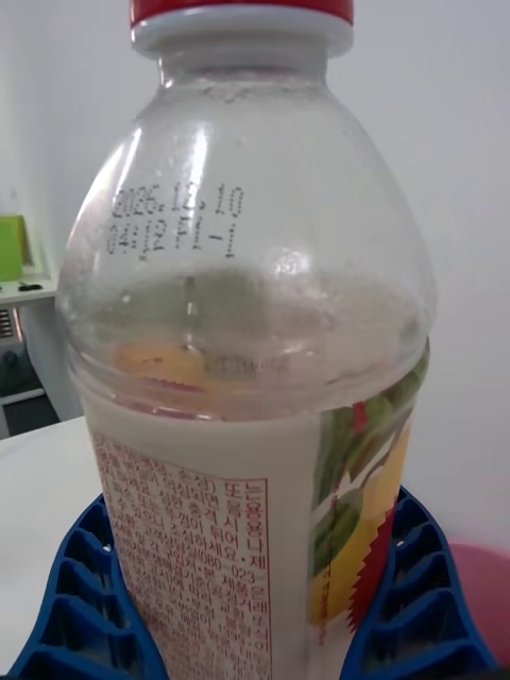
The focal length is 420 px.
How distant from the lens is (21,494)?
65.6cm

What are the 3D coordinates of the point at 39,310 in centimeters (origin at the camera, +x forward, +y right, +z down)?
(185.1, -93.8, -14.5)

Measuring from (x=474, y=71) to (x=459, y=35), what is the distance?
0.03m

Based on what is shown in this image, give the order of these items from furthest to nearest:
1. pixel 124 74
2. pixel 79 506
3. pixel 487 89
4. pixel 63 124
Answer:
pixel 63 124 → pixel 124 74 → pixel 79 506 → pixel 487 89

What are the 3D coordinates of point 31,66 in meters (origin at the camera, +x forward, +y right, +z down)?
(1.129, -0.600, -0.758)

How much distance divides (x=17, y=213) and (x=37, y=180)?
0.51 metres

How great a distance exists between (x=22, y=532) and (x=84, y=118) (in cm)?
82.7

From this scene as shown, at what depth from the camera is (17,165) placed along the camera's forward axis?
1.56 meters

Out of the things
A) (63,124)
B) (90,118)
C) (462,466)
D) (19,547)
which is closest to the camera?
(462,466)

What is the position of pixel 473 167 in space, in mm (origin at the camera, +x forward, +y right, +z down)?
(260, 140, -111)

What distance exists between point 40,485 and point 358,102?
696 mm

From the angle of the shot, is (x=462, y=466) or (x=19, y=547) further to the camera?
(x=19, y=547)

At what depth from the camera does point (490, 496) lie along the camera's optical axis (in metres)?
0.29

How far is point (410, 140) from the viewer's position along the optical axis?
290mm

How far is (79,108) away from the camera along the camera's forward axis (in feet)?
3.01

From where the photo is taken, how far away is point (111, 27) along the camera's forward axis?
2.340ft

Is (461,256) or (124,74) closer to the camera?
(461,256)

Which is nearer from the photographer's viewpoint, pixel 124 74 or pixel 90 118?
pixel 124 74

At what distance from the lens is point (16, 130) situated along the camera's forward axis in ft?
4.75

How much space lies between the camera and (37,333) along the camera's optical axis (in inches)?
81.13

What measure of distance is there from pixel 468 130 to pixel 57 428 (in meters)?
0.84

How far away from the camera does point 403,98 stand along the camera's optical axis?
28.8 centimetres

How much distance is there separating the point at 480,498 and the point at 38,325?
2055 millimetres
